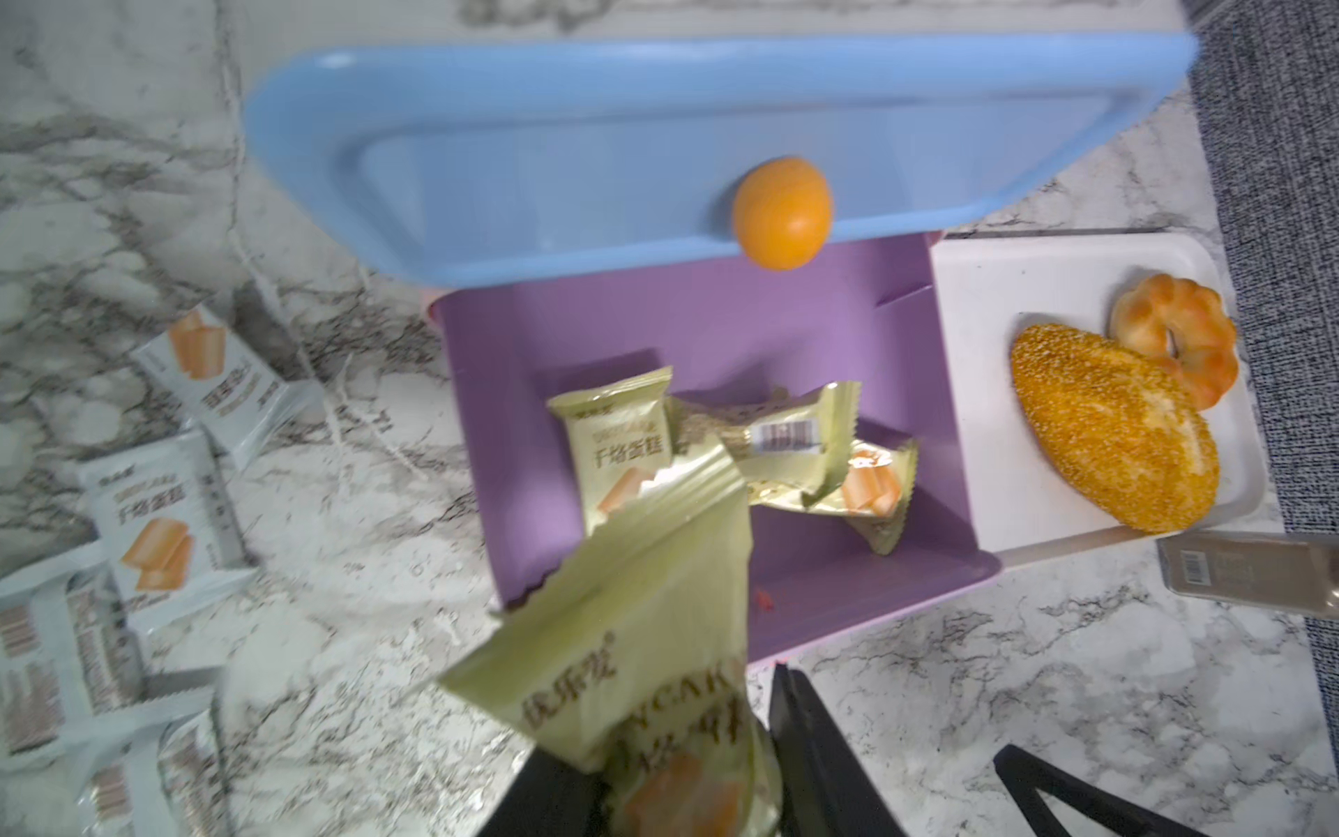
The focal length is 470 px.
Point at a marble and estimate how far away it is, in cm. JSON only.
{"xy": [1146, 687], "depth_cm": 33.6}
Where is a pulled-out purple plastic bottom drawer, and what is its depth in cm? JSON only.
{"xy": [750, 329], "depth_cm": 22.1}
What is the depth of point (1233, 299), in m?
0.400
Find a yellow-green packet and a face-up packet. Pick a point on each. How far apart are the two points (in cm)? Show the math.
Yellow-green packet: pixel (611, 416), depth ≈ 19.0 cm
Face-up packet: pixel (160, 503), depth ≈ 22.3 cm
Gap across the image ≈ 22.4 cm
Depth gap = 22.3 - 19.0 = 3.3 cm
Distance = √(gap across the image² + depth gap²) = √(22.4² + 3.3²) = 22.6 cm
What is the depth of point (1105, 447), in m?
0.301
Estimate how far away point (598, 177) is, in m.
0.095
